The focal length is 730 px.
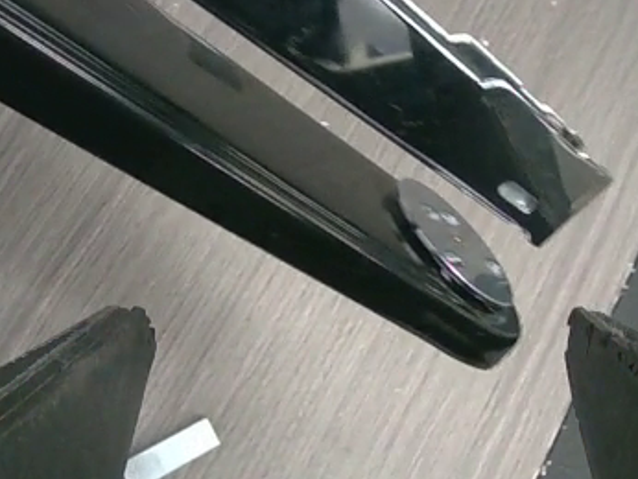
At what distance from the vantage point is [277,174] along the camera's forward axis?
9.3cm

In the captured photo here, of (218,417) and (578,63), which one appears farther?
(578,63)

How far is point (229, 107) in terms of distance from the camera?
0.304ft

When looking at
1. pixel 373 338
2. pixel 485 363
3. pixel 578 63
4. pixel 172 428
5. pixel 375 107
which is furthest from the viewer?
pixel 578 63

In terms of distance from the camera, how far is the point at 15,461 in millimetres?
95

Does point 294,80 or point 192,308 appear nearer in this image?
point 192,308

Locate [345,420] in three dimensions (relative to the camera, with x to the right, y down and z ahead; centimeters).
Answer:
(1.2, 7.7, 30.6)

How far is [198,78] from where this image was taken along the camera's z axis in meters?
0.09

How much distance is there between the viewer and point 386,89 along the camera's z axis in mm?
94

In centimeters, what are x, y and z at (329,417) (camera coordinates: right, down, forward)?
(0.4, 7.4, 30.4)

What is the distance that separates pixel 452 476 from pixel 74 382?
0.24 metres

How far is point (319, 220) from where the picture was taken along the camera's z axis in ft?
0.31

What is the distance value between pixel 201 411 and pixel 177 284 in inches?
2.01

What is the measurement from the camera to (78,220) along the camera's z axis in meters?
0.28

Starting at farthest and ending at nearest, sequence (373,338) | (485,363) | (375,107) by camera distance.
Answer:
(373,338), (485,363), (375,107)

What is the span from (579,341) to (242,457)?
188 mm

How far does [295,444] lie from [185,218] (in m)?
0.10

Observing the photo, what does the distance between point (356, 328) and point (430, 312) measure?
0.21 m

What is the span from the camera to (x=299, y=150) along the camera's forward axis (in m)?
0.10

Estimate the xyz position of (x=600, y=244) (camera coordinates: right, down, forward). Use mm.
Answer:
(142, 2, 356)

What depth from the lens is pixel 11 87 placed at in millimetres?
78

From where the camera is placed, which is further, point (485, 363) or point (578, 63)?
point (578, 63)

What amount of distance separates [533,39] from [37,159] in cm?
23.7
